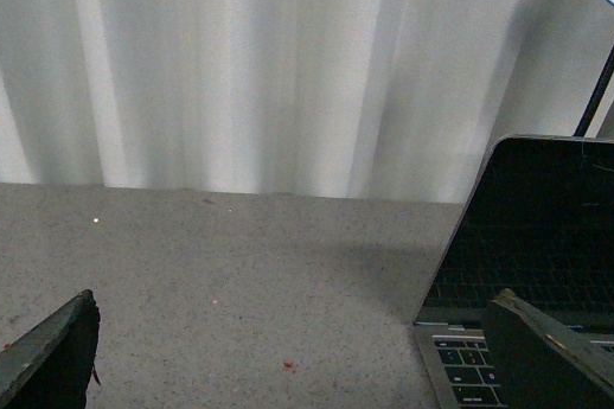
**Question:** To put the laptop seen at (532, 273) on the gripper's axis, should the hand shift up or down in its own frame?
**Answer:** Down.

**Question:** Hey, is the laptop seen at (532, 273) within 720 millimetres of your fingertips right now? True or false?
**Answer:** True.

